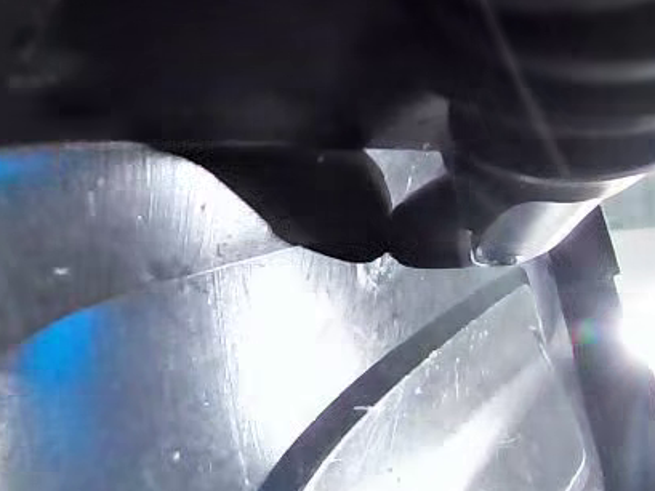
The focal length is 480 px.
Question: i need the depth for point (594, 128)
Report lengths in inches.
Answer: About 2.6 inches.

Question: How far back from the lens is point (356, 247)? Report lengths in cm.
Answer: Close to 10.5 centimetres.

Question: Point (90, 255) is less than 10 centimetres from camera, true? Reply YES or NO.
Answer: YES

